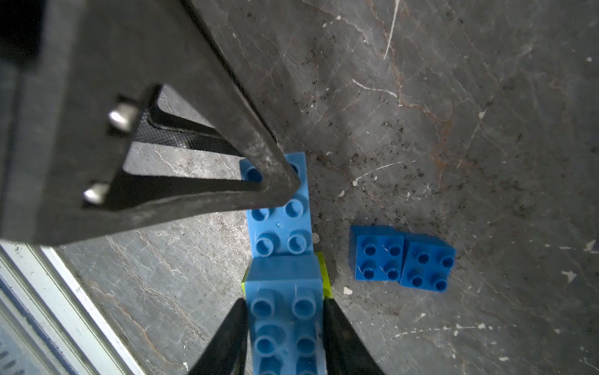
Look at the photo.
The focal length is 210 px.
i need the depth for the surface at (463, 45)
Answer in a sentence.
It's 13.8 cm away.
How far from the camera would you say the surface at (100, 22) is? Answer in a sentence.
Its depth is about 3.6 cm.
What's the camera depth reading for the surface at (391, 132)? Answer in a sentence.
It's roughly 14.9 cm from the lens.
depth from camera for the surface at (417, 332)
Answer in a sentence.
The camera is 17.6 cm from the surface at (417, 332).
For the log: distance between the surface at (463, 45) and the surface at (401, 187)? Tell me briefly.
About 9.4 cm apart.
From the camera, how far is the surface at (401, 187)? Tell me briefly.
15.5 cm.
